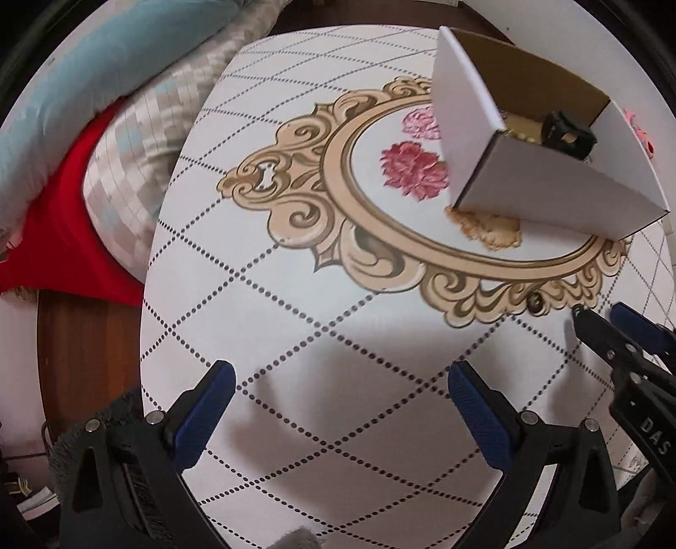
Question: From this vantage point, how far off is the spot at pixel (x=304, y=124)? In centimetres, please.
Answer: 16.8 cm

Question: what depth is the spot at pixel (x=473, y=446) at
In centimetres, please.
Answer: 11.5 cm

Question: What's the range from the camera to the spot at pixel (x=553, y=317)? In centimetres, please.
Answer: 12.3 cm

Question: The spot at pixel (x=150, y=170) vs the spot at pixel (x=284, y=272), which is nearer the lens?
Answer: the spot at pixel (x=284, y=272)

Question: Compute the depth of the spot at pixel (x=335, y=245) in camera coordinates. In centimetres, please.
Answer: 14.6 cm

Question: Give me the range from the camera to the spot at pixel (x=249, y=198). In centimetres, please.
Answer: 15.9 cm

